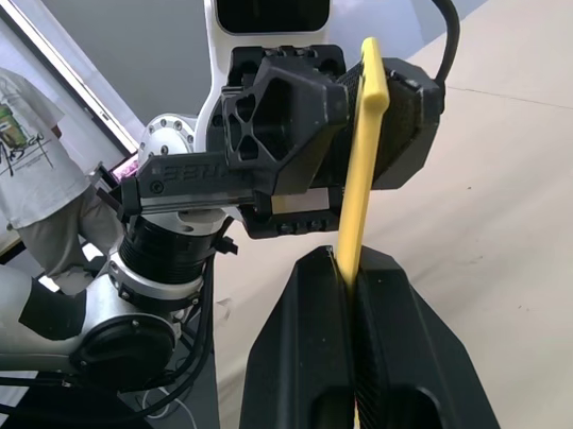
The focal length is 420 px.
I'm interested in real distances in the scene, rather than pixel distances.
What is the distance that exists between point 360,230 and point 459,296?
0.23 meters

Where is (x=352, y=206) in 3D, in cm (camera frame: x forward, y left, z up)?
(7.5, -1.2, 0.1)

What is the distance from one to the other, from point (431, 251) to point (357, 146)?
0.900 feet

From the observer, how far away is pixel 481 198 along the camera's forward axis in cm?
33.9

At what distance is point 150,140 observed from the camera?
239 mm

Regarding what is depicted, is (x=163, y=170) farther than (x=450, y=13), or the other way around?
(x=450, y=13)

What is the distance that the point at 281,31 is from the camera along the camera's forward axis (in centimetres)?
15.5

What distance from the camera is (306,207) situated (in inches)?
5.83

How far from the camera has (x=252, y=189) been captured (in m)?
0.14

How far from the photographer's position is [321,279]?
2.93 inches

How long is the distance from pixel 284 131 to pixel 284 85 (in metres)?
0.01

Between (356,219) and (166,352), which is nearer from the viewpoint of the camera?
(356,219)

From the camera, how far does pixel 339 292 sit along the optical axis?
0.07 m

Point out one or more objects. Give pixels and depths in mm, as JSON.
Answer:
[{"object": "yellow strap", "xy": [358, 189], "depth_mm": 74}]

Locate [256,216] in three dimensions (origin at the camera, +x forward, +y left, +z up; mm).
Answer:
(143, 10, -1)

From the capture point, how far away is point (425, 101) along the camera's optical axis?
0.250ft

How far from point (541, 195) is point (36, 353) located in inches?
14.62

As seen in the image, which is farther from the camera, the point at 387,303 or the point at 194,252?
the point at 194,252
